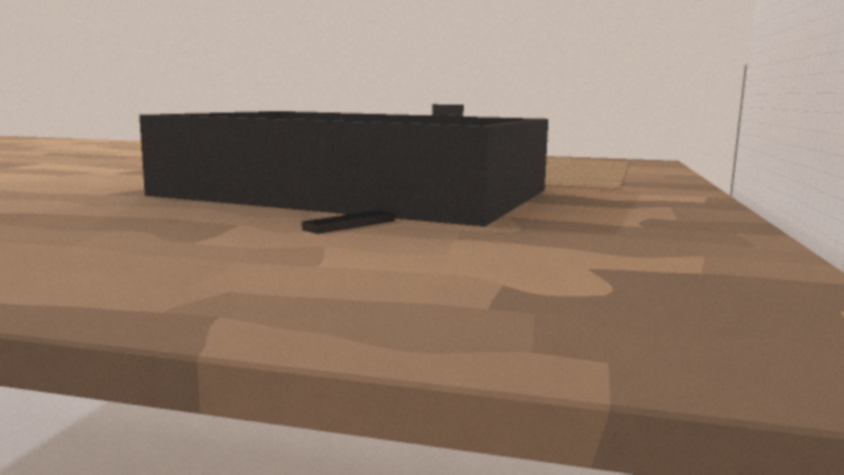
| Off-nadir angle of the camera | 78 deg |
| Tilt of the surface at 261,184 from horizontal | 90 deg |
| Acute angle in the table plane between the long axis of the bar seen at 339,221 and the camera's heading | 44 deg |
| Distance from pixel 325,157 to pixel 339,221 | 0.101 m |
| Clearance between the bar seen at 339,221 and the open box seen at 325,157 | 0.004 m |
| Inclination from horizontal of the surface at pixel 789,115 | 90 deg |
